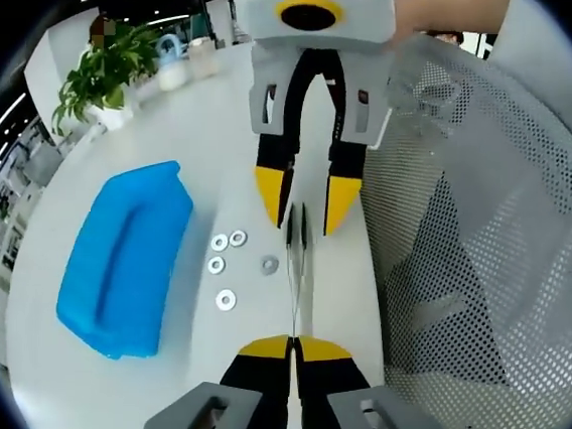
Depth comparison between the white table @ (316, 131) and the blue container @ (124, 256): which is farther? The white table is farther.
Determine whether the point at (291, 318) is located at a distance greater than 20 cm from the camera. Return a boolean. false
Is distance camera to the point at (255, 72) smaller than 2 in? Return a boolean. false
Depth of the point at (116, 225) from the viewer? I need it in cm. Depth: 20 cm.
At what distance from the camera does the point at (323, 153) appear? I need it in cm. The camera is 23 cm from the point at (323, 153).
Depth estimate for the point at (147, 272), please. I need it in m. 0.13 m, roughly.
